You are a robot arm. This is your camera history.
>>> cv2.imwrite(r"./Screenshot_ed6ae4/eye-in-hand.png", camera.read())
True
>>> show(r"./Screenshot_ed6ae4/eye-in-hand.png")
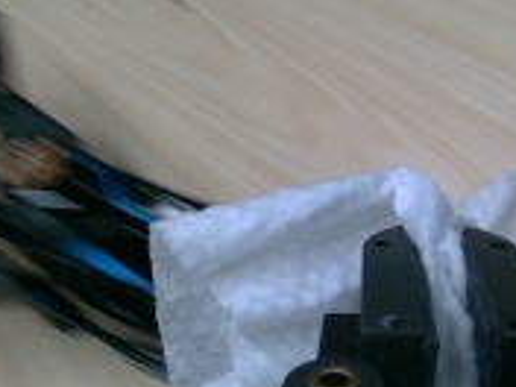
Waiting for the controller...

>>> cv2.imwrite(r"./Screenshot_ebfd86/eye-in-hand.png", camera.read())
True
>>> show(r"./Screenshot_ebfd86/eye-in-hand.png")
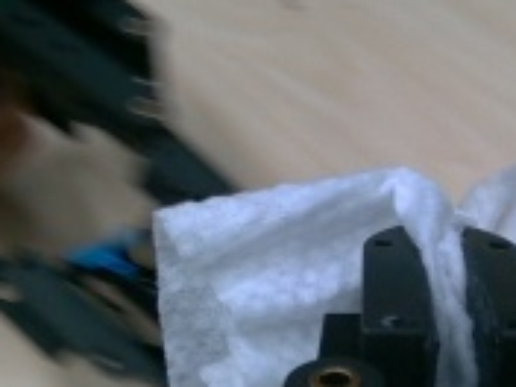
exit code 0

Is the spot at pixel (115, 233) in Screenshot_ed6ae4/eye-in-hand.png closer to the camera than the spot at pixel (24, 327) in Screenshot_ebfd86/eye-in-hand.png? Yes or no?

no

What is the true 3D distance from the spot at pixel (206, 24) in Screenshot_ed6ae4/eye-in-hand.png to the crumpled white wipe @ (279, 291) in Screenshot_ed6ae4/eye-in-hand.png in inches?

approx. 9.9 inches

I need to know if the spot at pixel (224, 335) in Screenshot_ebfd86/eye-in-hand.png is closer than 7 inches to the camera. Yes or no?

yes

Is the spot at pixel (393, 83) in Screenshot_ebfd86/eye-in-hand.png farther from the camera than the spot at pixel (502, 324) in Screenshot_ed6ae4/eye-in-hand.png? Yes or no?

yes

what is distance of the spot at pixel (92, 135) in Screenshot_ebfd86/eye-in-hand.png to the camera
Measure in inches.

approx. 11.0 inches

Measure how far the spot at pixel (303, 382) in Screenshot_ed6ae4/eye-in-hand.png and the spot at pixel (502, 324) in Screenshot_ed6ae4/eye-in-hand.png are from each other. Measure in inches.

approx. 1.0 inches

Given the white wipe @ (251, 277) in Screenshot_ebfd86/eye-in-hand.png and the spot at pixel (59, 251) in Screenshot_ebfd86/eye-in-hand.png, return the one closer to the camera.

the white wipe @ (251, 277) in Screenshot_ebfd86/eye-in-hand.png

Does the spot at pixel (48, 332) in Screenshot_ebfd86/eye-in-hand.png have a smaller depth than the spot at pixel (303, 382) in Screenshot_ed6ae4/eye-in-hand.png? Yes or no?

no

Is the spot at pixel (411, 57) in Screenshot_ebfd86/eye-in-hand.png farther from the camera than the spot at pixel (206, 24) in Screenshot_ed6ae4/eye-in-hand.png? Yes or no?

no

